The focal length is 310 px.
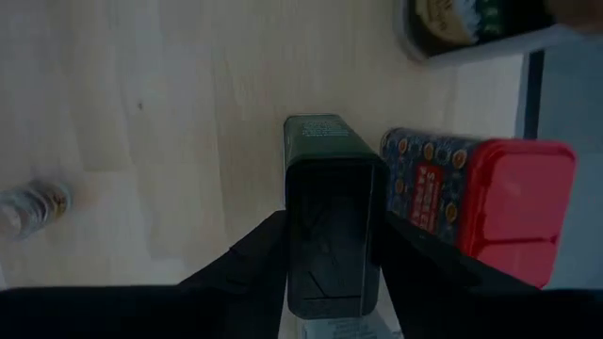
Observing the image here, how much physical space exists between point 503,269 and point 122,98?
0.31 meters

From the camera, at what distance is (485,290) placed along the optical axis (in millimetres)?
55

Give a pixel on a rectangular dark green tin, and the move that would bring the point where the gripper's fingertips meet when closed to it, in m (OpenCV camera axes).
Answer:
[330,201], offset (-0.003, -0.009, -0.020)

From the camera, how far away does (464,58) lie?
15.4cm

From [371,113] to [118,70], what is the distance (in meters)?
0.24

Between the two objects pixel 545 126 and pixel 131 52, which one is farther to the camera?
pixel 545 126

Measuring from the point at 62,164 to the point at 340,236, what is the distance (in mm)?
304

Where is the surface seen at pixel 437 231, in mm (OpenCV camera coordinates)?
(60, 27, 137)

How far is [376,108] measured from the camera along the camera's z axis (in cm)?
18.4

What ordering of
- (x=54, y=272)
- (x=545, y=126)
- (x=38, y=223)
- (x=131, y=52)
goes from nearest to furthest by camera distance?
1. (x=38, y=223)
2. (x=131, y=52)
3. (x=54, y=272)
4. (x=545, y=126)

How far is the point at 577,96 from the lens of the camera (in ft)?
4.29

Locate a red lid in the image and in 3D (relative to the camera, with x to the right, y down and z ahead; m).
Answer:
(480, 201), at (0.067, 0.012, 0.114)

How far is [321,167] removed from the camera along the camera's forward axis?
86mm

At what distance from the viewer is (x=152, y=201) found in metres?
0.31

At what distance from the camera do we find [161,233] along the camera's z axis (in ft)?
1.03

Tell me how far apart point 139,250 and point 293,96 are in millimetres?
249

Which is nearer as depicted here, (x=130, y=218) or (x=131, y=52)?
(x=131, y=52)

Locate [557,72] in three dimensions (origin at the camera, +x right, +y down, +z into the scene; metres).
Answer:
(1.062, -0.409, 1.265)

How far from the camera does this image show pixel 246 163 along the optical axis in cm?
17.5
